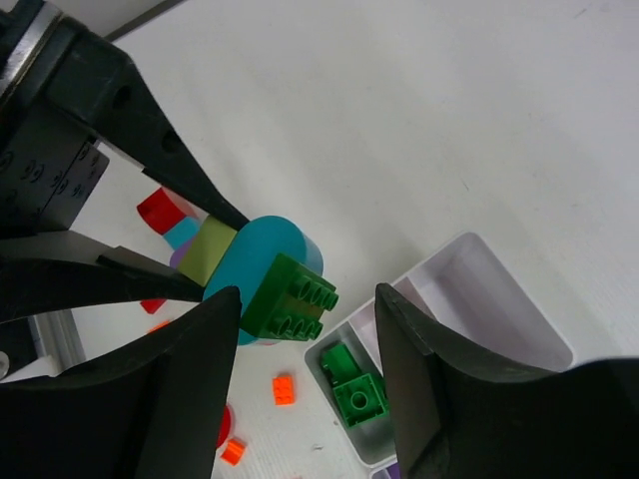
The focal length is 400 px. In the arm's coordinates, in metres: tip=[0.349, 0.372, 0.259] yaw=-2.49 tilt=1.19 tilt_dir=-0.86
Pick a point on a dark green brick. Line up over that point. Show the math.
Dark green brick: pixel (290, 296)
Spot straight below the gripper: (308, 294)
Offset right in the image ≈ -0.006 m
Offset up in the image ≈ -0.002 m
Image right, in the arm's axes = (cos(yaw), sin(yaw)) = (cos(-2.49), sin(-2.49)) = (-0.795, -0.606)
Image up, in the arm's axes = (-sin(yaw), cos(yaw)) = (0.606, -0.795)
Move = offset right * image right + offset up * image up = -0.006 * (-0.795, -0.606) + (-0.002) * (0.606, -0.795) = (0.004, 0.005) m
New position = tip + move = (0.349, 0.372) + (0.004, 0.005) = (0.353, 0.377) m
Distance to move = sqrt(0.004^2 + 0.005^2) = 0.006 m
Already lined up (within 0.02 m)? 0.006 < 0.02, so yes
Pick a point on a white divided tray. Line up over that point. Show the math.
White divided tray: pixel (479, 289)
Spot straight below the gripper: (308, 294)
Offset right in the image ≈ 0.103 m
Offset up in the image ≈ 0.030 m
Image right, in the arm's axes = (cos(yaw), sin(yaw)) = (cos(-2.49), sin(-2.49)) = (-0.795, -0.606)
Image up, in the arm's axes = (-sin(yaw), cos(yaw)) = (0.606, -0.795)
Move = offset right * image right + offset up * image up = 0.103 * (-0.795, -0.606) + 0.030 * (0.606, -0.795) = (-0.064, -0.086) m
New position = tip + move = (0.349, 0.372) + (-0.064, -0.086) = (0.285, 0.286) m
Distance to move = sqrt((-0.064)^2 + (-0.086)^2) = 0.107 m
Already lined up (within 0.02 m)? 0.107 >= 0.02, so no
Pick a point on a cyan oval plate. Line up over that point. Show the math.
Cyan oval plate: pixel (252, 261)
Spot straight below the gripper: (308, 294)
Offset right in the image ≈ -0.031 m
Offset up in the image ≈ 0.021 m
Image right, in the arm's axes = (cos(yaw), sin(yaw)) = (cos(-2.49), sin(-2.49)) = (-0.795, -0.606)
Image up, in the arm's axes = (-sin(yaw), cos(yaw)) = (0.606, -0.795)
Move = offset right * image right + offset up * image up = -0.031 * (-0.795, -0.606) + 0.021 * (0.606, -0.795) = (0.037, 0.002) m
New position = tip + move = (0.349, 0.372) + (0.037, 0.002) = (0.386, 0.374) m
Distance to move = sqrt(0.037^2 + 0.002^2) = 0.037 m
Already lined up (within 0.02 m)? 0.037 >= 0.02, so no
